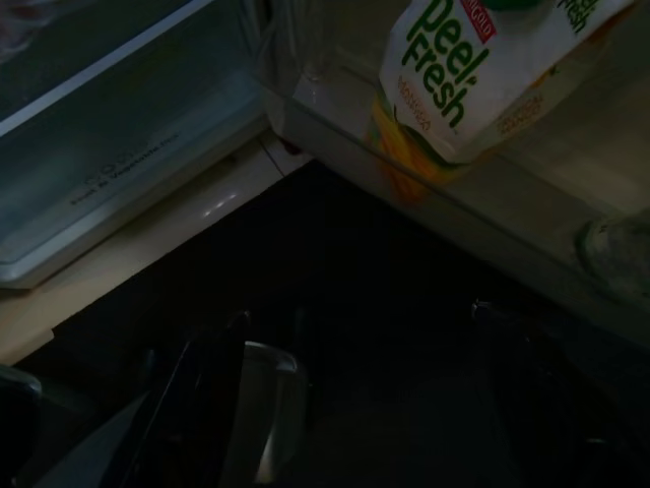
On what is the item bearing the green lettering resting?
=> A refrigerator door shelf
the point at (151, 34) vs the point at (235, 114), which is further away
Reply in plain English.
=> Depth comparison of the point at (151, 34) and the point at (235, 114): the farther is the point at (235, 114).
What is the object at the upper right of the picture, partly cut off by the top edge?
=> A juice carton
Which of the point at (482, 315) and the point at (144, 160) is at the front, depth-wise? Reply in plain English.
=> Looking at the point at (482, 315) and the point at (144, 160), what sits nearer the lens is the point at (482, 315).
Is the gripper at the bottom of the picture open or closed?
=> Open
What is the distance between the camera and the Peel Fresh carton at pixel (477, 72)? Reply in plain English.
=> Relative to the camera, the Peel Fresh carton at pixel (477, 72) sits at a depth of 15.6 cm.
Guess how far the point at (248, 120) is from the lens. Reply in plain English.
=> Measured from the camera, the point at (248, 120) is 55.5 cm away.
